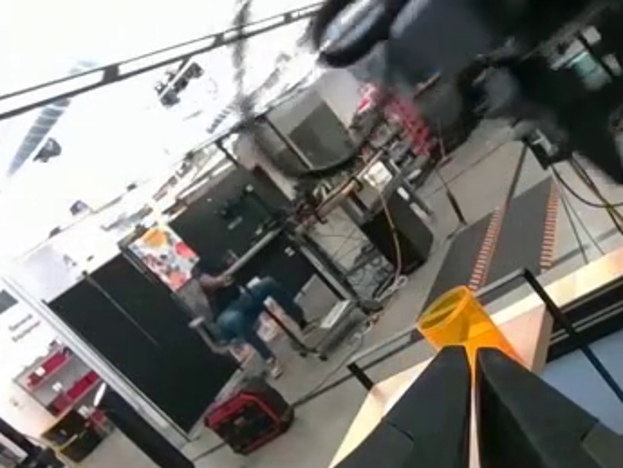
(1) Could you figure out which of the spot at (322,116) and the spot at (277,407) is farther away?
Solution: That's the spot at (322,116).
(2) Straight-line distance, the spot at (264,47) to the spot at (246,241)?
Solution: Around 1.42 metres, point to point.
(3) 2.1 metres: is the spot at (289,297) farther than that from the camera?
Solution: Yes
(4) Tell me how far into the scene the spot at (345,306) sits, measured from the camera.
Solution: Estimated at 4.06 metres.
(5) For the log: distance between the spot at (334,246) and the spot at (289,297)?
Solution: It's about 0.52 metres.
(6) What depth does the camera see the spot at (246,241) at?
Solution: Approximately 4.05 metres.
